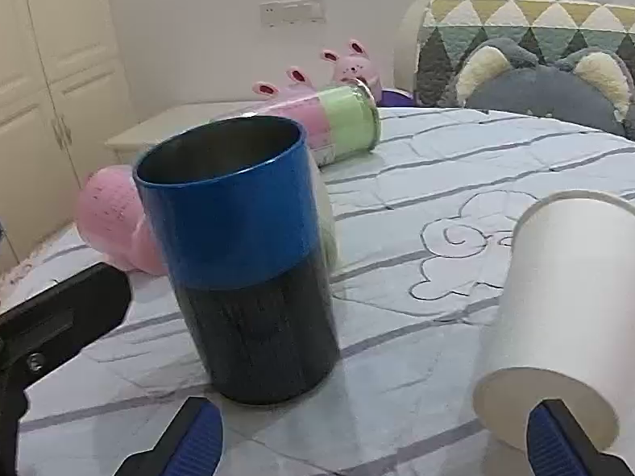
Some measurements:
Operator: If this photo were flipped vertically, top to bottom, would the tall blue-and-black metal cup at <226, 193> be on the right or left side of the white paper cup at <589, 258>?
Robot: Left
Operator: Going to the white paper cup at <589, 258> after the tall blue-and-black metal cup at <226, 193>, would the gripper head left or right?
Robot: Right
